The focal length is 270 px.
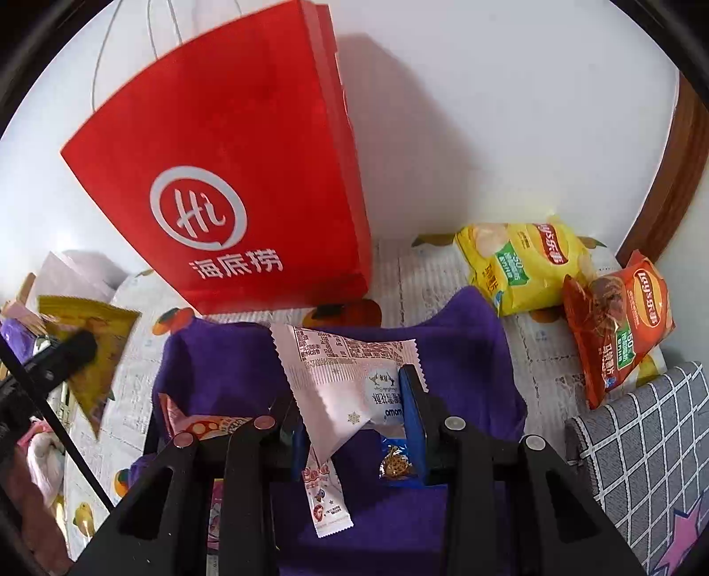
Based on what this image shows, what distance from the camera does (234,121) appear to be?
0.116 metres

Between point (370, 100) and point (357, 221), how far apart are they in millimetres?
124

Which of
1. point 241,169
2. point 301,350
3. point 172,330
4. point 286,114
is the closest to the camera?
point 301,350

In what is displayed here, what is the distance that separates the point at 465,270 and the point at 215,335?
0.273 metres

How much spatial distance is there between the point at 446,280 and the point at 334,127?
20.9 centimetres

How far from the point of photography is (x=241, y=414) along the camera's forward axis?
22.6 cm

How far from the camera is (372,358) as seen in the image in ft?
0.355

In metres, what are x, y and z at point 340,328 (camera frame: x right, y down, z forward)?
(-0.017, 0.023, 0.234)

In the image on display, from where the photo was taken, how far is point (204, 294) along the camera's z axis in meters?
0.268

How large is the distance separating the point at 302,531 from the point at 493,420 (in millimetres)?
177

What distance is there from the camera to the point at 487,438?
69 mm

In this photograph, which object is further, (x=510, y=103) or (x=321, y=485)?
(x=510, y=103)

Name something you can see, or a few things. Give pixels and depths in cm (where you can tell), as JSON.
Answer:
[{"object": "pale pink packet", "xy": [341, 381], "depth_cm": 9.5}, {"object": "orange chip bag", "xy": [620, 328]}, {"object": "yellow chip bag", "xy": [523, 261], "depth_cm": 22.9}, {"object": "purple cloth", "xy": [443, 354], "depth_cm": 22.0}]

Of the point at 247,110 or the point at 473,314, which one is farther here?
the point at 473,314

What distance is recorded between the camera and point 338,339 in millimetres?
105

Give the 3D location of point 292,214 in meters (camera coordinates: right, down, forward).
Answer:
(-0.047, -0.061, 0.180)

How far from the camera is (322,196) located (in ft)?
0.555

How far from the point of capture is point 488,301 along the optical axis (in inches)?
9.20
